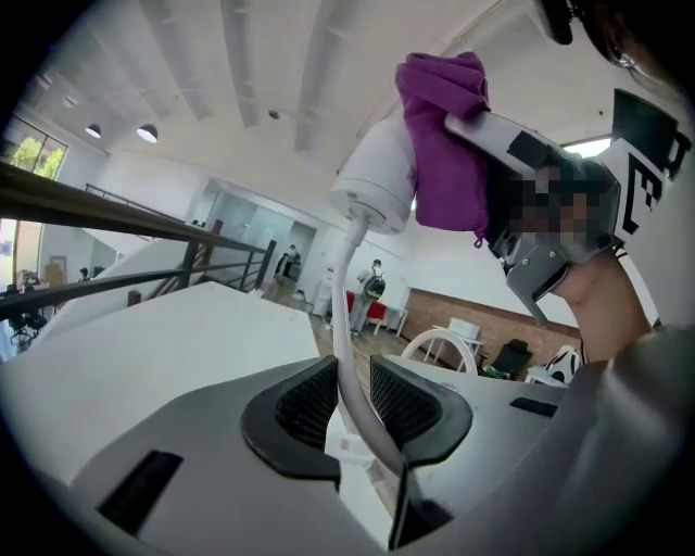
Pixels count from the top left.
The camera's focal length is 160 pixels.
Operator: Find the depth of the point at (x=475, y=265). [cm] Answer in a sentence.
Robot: The camera is separated from the point at (x=475, y=265) by 300.0 cm.
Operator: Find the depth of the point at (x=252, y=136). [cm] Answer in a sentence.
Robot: The camera is separated from the point at (x=252, y=136) by 301.8 cm.
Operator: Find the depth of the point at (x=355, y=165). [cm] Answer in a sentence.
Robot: The camera is separated from the point at (x=355, y=165) by 11.0 cm.
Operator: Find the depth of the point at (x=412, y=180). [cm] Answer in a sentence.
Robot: The camera is separated from the point at (x=412, y=180) by 11.3 cm.
